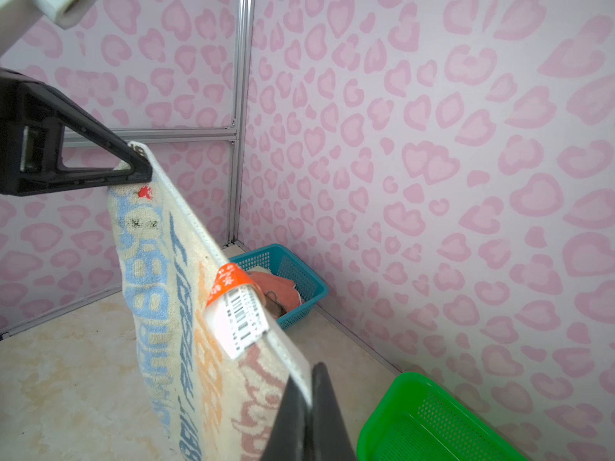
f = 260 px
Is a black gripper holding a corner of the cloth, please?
Yes, a black gripper is pinching the cloth at its upper corner.
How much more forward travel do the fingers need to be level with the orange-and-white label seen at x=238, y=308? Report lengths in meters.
0.020 metres
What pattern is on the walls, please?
Pink hearts
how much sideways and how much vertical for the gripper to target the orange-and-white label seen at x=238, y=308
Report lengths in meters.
0.027 metres to the left, 0.013 metres up
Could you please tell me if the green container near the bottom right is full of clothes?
No, the visible part of the green container looks empty.
